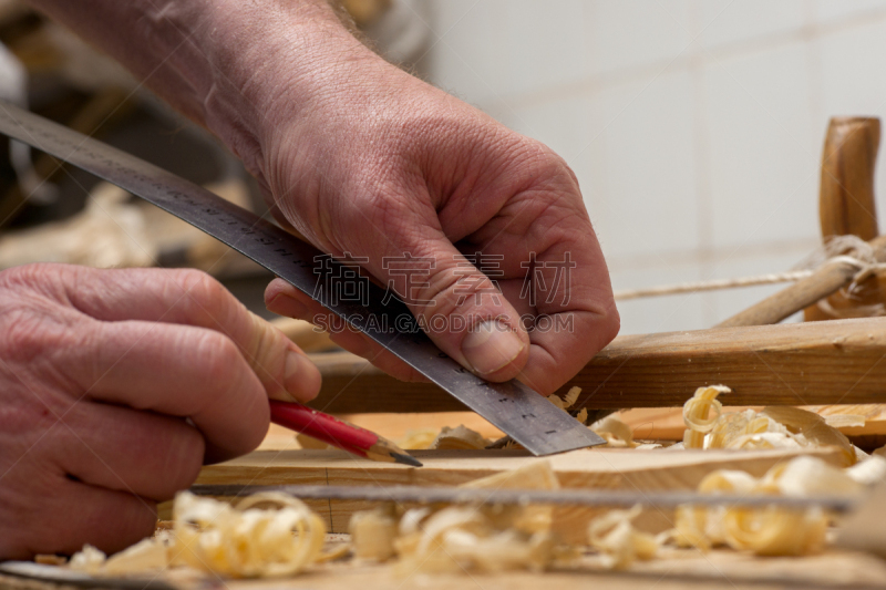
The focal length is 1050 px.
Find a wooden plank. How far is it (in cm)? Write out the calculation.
Location: (493, 462)
Opposite edges: (201, 475), (834, 462)
Span in pixels = √((834 − 201)² + (475 − 462)²) = 633 px
True span ≈ 18.8 cm
Distance = focal length × true span / span in pixels = 1050 × 18.8 / 633 = 31.2 cm
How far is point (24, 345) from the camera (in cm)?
29.3
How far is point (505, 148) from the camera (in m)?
0.410
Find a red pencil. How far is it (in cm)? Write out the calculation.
Location: (338, 433)
Opposite edges: (270, 407), (421, 464)
Span in pixels = √((421 − 270)² + (464 − 407)²) = 161 px
True span ≈ 5.2 cm
Distance = focal length × true span / span in pixels = 1050 × 5.2 / 161 = 33.9 cm
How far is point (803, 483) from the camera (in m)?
0.248
